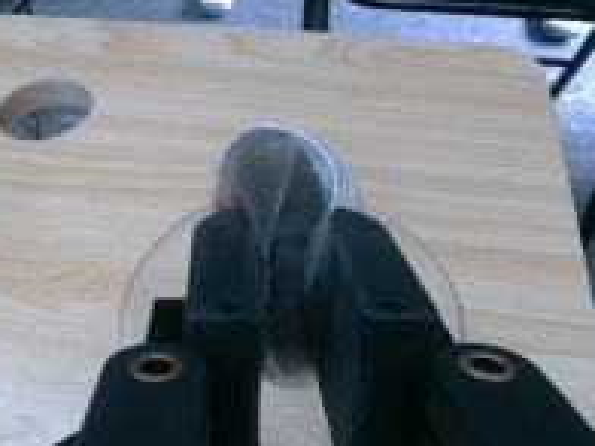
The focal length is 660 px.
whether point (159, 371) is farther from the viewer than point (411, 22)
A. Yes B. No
B.

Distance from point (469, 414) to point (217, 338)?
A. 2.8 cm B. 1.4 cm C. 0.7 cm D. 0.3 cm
A.

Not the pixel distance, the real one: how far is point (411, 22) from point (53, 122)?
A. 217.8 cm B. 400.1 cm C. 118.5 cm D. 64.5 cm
C.

